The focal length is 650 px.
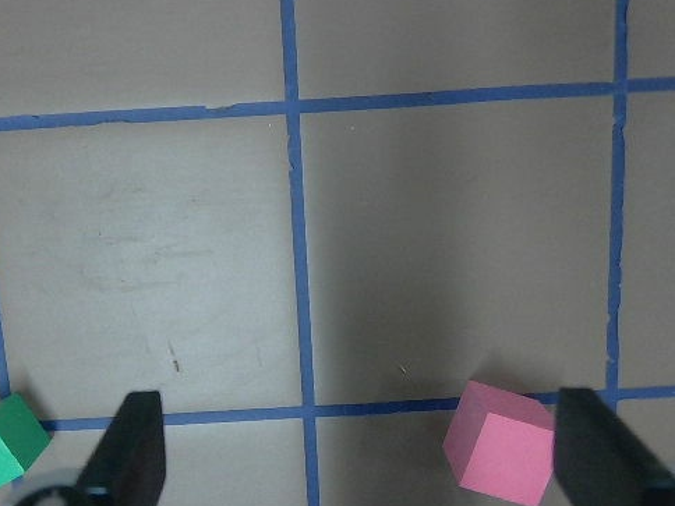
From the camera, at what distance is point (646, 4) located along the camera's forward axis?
469mm

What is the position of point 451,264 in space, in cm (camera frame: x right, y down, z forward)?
(8.5, 0.8, 49.6)

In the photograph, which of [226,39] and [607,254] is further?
[607,254]

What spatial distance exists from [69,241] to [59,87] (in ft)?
0.372

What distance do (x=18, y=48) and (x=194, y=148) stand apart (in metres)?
0.143

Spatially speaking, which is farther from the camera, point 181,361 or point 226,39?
point 181,361

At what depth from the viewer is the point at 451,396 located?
1.689ft

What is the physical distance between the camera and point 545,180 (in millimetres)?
488

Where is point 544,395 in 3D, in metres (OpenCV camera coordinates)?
(0.162, 0.111, 0.518)

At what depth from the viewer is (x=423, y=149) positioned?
1.576ft

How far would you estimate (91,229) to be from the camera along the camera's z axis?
1.575ft

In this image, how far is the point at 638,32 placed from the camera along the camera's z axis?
47.3 cm

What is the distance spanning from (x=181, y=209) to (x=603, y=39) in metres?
0.329

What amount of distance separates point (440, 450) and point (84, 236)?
322mm

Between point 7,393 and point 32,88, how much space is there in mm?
236

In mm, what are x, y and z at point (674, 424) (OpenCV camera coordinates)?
(266, 136, 527)

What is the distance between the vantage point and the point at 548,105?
479mm

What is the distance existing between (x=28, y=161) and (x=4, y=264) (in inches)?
3.18

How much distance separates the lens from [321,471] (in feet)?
1.712

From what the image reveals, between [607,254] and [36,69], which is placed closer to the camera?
[36,69]

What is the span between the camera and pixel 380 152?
479 millimetres
